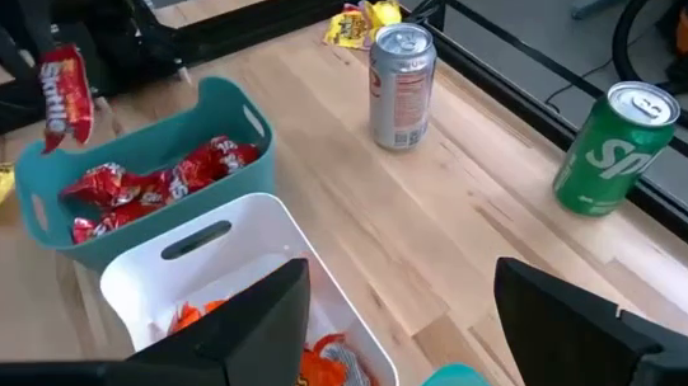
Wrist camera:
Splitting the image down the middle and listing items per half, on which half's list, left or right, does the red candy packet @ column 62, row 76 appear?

left

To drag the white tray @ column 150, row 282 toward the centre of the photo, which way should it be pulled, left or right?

right

